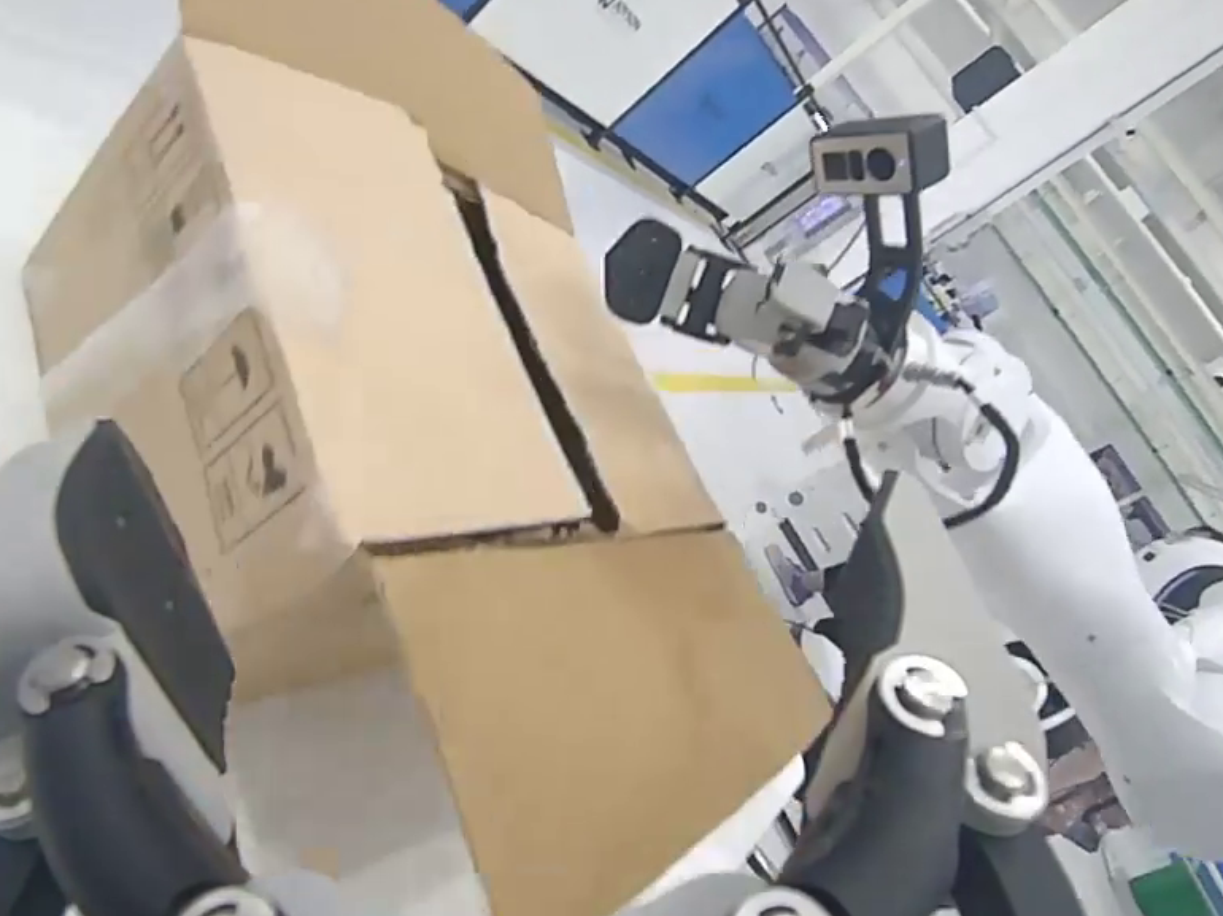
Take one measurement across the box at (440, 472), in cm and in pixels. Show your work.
Physical size ≈ 35.9 cm
Edge pixels: (159, 65), (695, 841)
Size in the image = √((695 − 159)² + (841 − 65)²) = 943 px
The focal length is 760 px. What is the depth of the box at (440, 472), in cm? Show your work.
Depth = focal length × physical size ÷ size in the image = 760 × 35.9 ÷ 943 = 28.9 cm
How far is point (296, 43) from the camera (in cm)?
34.3
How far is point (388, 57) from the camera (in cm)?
40.1
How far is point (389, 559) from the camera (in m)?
0.232
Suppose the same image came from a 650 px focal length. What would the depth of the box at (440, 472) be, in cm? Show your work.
Depth = focal length × physical size ÷ size in the image = 650 × 35.9 ÷ 943 = 24.7 cm
